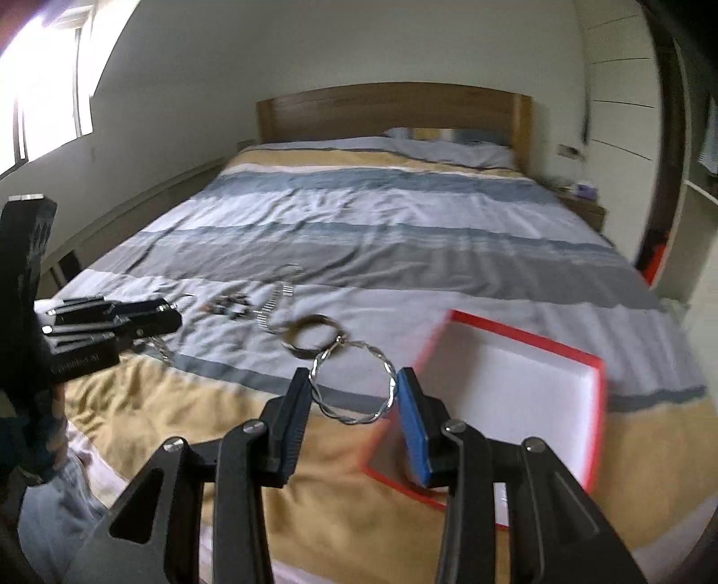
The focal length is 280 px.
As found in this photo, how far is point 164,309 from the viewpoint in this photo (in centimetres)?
16.9

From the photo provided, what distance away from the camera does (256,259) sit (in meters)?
0.53

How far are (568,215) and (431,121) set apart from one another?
3.683 ft

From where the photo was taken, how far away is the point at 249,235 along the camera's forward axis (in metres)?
0.63

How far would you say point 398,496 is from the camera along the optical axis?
0.19m

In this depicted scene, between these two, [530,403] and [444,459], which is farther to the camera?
[530,403]

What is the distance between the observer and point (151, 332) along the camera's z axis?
6.01 inches

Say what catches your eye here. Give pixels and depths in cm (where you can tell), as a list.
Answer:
- red box [516, 342]: 28.2 cm
- window [45, 90]
- twisted silver bangle [355, 382]

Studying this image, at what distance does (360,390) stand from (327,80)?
1932mm

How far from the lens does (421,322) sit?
0.35 m

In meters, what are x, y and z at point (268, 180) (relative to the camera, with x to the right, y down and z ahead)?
(-0.398, -0.560, 1.138)

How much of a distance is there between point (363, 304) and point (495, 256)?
285 mm

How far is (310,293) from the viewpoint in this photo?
0.43 meters

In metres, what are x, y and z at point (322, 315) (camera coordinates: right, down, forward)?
(-0.045, 0.019, 0.382)

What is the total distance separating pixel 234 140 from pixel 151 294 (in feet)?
6.30

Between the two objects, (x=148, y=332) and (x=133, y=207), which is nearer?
(x=148, y=332)

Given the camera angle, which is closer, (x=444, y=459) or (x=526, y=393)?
(x=444, y=459)

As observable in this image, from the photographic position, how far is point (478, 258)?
18.53 inches
